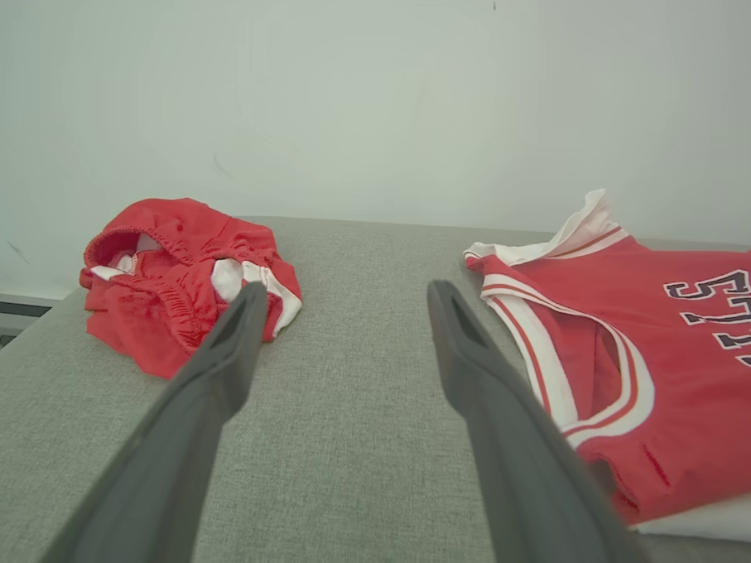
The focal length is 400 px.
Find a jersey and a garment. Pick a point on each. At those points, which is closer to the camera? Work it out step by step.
Jersey: pixel (695, 350), depth ~ 25.0 cm
Garment: pixel (173, 257), depth ~ 33.5 cm
Compare the depths: 25.0 < 33.5
Closer to the camera: jersey
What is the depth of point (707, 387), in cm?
22.1
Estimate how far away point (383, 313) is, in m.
0.312
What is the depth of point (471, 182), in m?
0.618
